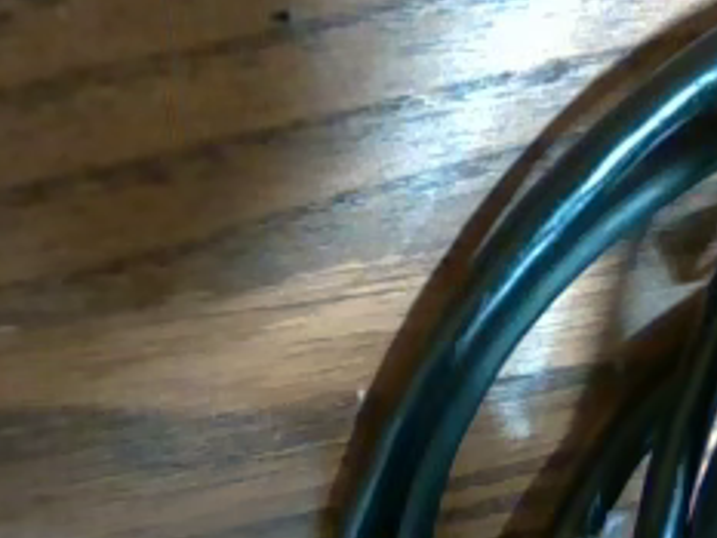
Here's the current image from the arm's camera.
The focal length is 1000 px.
Prompt: Give me the depth of the surface at column 149, row 345. Give it in mm. No need to be exact. Answer in JSON.
Response: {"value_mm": 84}

Prompt: The surface at column 500, row 207: less than 39 mm from camera? Answer in JSON.
Response: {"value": false}

Prompt: What's the depth of the surface at column 4, row 204 in this frame? Give it in mm. No need to be exact. Answer in JSON.
Response: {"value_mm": 78}

Prompt: Length of the straight line joining the surface at column 4, row 204 and the surface at column 684, row 59? Give it in mm. No need to be exact. Answer in JSON.
Response: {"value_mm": 53}

Prompt: The surface at column 395, row 99 — depth? Give it in mm. No need to be exact. Answer in JSON.
Response: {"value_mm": 79}

Prompt: Where along the depth axis is the surface at column 684, row 59, counting from the camera? Give it in mm. No need to be exact. Answer in JSON.
Response: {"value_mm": 79}

Prompt: how far between the surface at column 500, row 207 and the surface at column 540, row 435
Give it in mm. No need to be exact. Answer in JSON.
Response: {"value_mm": 24}

